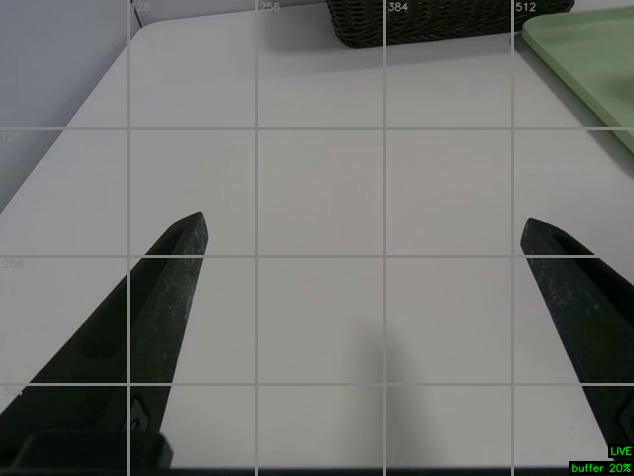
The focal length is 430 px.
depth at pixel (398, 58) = 412mm
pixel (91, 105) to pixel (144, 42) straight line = 151mm
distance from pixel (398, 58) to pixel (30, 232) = 343mm
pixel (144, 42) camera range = 518mm
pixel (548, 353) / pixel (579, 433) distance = 34mm
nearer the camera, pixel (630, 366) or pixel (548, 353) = pixel (630, 366)
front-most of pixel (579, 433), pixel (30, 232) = pixel (579, 433)
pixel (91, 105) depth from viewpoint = 413mm
